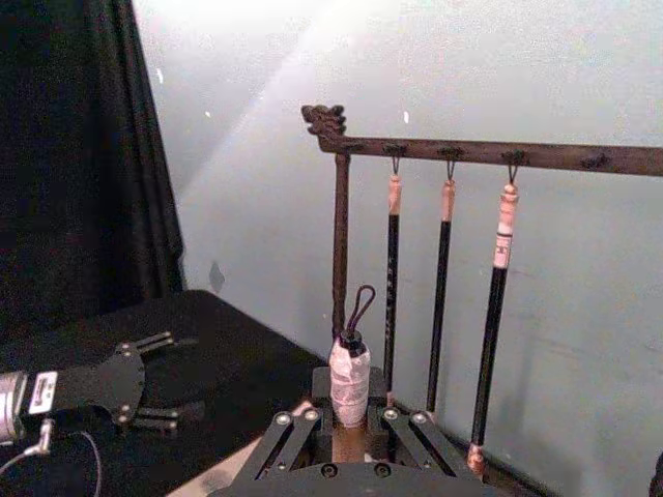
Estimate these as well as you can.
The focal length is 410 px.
Distance of the spot at pixel [652, 310] from the lens? Use inches. Number only.
12.1
The spot at pixel [450, 357] is it farther from camera than the spot at pixel [226, 70]?
No
Let me know the depth of the spot at pixel [577, 205]. Use inches. Number only.
12.8
Which is at less depth: the spot at pixel [399, 346] or the spot at pixel [134, 215]?
spot at pixel [399, 346]
what depth is the spot at pixel [219, 243] at
Use inches. Number only.
31.8
what is distance between the spot at pixel [577, 205] and the spot at pixel [219, 243]
Use inches. Number only.
25.1
Judging from the image, how far is the spot at pixel [450, 357] from the spot at pixel [134, 215]? Use inches. Number only.
29.1
